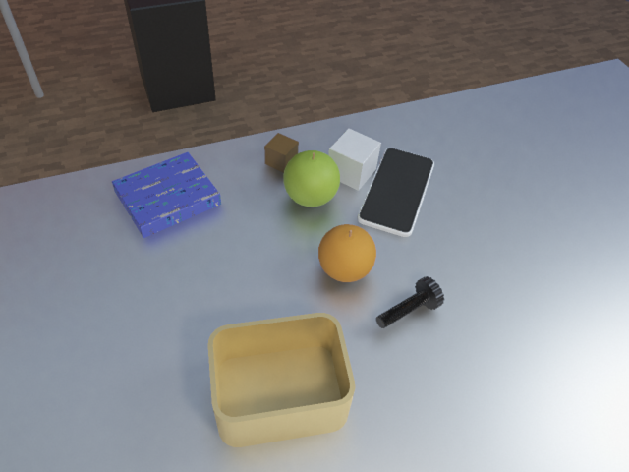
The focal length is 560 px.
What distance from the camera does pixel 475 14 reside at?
102.77 inches

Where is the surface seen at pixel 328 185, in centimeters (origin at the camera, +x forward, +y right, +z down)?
(70.5, 1.8, -6.4)

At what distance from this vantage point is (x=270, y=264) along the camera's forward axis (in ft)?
2.248

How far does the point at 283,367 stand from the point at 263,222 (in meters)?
0.207

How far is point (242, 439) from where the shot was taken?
52.8 cm

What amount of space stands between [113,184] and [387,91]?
1.650 meters

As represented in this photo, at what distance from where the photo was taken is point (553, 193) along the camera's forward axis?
0.788m

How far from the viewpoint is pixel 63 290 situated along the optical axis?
646 millimetres

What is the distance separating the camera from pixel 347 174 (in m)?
0.761

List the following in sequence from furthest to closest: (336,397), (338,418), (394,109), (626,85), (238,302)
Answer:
(626,85), (394,109), (238,302), (336,397), (338,418)

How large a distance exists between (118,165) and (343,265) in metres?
0.365

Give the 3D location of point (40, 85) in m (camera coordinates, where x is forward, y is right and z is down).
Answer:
(2.114, -1.039, -0.573)

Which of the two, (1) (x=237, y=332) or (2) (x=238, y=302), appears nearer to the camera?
(1) (x=237, y=332)

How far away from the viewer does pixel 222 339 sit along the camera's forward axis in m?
0.562

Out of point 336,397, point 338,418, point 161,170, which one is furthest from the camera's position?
point 161,170

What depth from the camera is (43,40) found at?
7.535ft

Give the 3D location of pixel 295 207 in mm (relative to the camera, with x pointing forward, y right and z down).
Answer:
(745, -26, -37)

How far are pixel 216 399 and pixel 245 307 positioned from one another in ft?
0.508

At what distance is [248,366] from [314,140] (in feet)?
1.233

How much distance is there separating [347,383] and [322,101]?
1.734 m

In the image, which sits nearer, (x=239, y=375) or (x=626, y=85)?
(x=239, y=375)

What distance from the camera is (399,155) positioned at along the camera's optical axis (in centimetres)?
80.8
